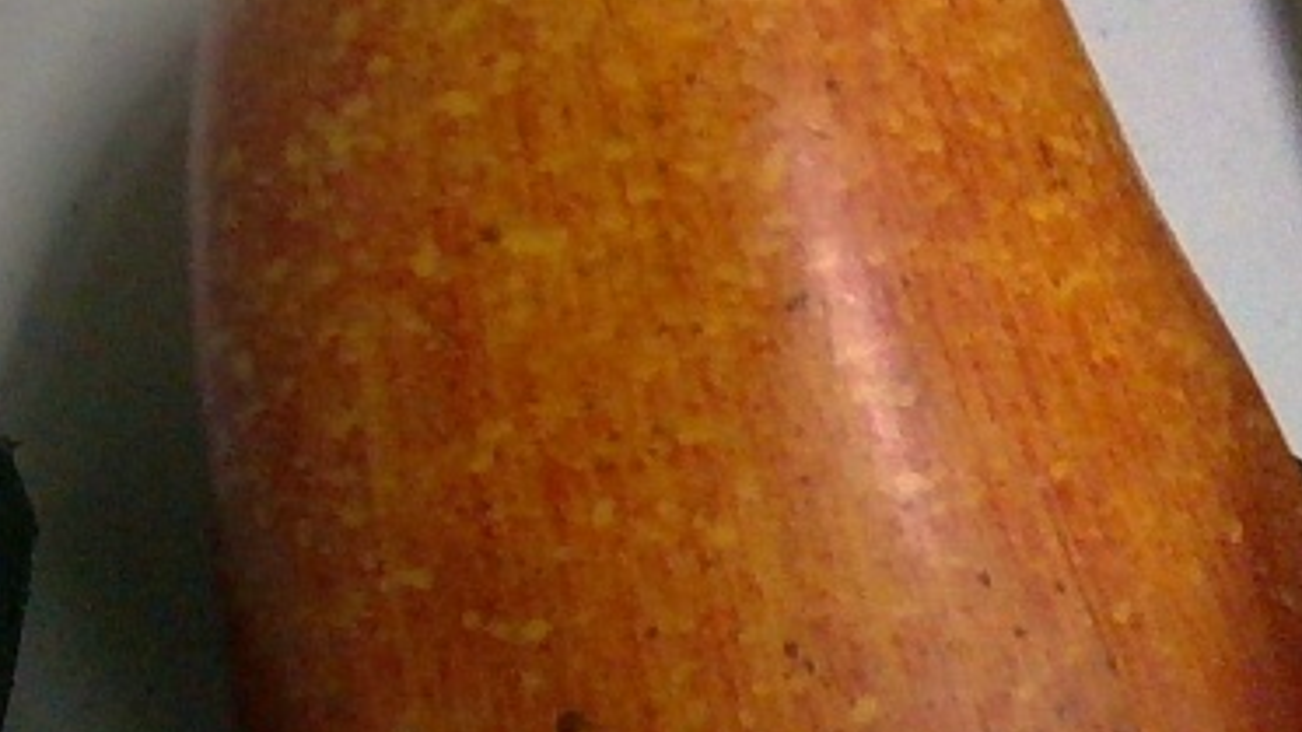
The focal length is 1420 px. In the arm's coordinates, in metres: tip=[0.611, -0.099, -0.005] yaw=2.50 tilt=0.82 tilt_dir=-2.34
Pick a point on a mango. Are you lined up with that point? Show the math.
Mango: pixel (792, 380)
Spot straight below the gripper: (596, 513)
Error right in the image ≈ 0.000 m
Error up in the image ≈ 0.003 m
Image right, in the arm's axes = (cos(yaw), sin(yaw)) = (cos(2.50), sin(2.50)) = (-0.801, 0.598)
Image up, in the arm's axes = (-sin(yaw), cos(yaw)) = (-0.598, -0.801)
Move = error right × image right + error up × image up = 0.000 × (-0.801, 0.598) + 0.003 × (-0.598, -0.801) = (-0.002, -0.002) m
New position = tip + move = (0.611, -0.099) + (-0.002, -0.002) = (0.609, -0.101) m
Length of the move = √((-0.002)² + (-0.002)²) = 0.003 m
Lined up (within 0.02 m)? 0.003 < 0.02, so yes
